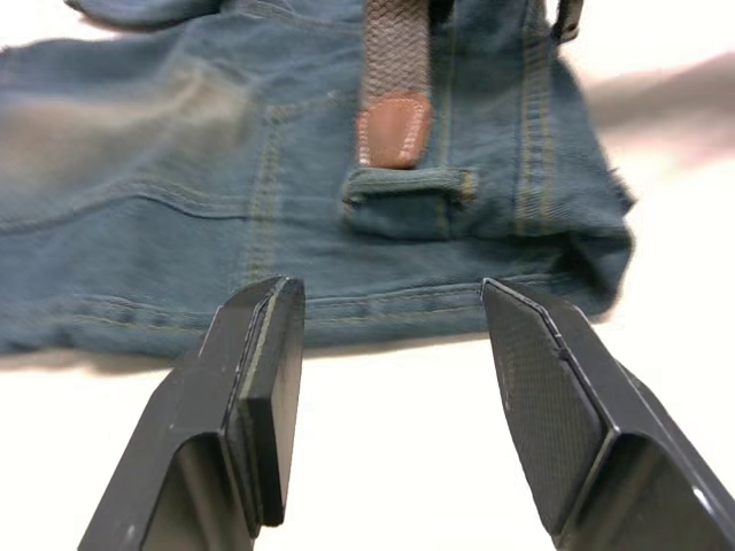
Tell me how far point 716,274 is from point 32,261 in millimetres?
289

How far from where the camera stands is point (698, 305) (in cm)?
15.9

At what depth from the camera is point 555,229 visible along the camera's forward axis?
16.8 cm

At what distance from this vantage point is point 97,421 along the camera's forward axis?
160mm

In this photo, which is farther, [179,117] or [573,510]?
[179,117]

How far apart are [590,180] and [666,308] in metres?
0.055

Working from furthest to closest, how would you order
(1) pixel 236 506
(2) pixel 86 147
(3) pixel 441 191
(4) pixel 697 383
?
1. (2) pixel 86 147
2. (3) pixel 441 191
3. (4) pixel 697 383
4. (1) pixel 236 506

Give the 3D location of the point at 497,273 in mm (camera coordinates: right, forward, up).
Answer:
(51, 175, 0)

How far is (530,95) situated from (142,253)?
0.647ft

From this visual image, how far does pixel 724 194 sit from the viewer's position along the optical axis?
189 millimetres

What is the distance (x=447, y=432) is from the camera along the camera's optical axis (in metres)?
0.143

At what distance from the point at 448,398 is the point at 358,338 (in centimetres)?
4.0

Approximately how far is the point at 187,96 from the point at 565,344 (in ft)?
0.938

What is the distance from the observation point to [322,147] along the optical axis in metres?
0.233

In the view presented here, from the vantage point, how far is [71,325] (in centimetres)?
17.9

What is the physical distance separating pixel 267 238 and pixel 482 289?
0.402ft

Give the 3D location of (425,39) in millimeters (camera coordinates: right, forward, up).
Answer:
(29, 214, 113)

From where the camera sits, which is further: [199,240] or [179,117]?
[179,117]

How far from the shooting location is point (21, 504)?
0.476ft

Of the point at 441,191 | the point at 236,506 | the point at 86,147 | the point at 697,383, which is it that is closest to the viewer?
the point at 236,506

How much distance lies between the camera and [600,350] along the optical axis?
0.066 metres

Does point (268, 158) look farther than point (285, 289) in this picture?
Yes

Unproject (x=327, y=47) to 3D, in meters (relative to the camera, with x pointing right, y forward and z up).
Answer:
(-0.025, 0.299, 0.152)
